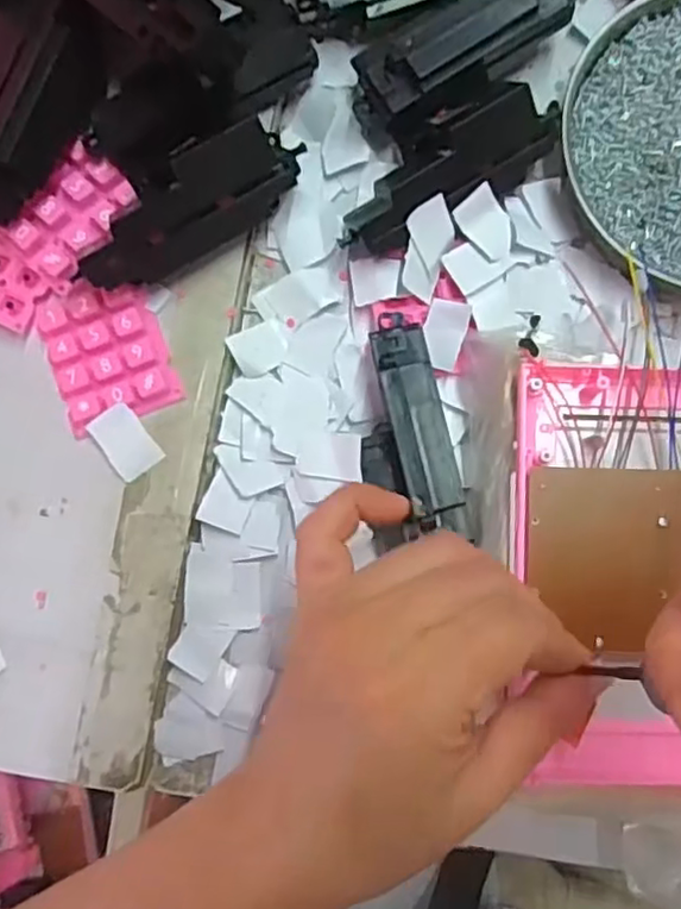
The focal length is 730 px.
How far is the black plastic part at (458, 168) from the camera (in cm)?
31.3
